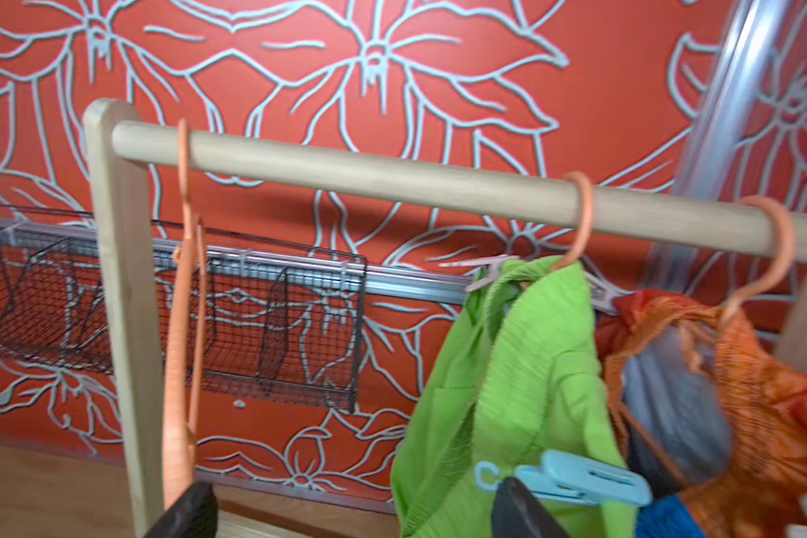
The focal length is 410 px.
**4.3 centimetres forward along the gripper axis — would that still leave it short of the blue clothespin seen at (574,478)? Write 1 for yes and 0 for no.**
1

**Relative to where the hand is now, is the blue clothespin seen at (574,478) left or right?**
Right

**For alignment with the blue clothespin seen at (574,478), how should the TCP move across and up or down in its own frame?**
9.6 centimetres right; 7.1 centimetres down

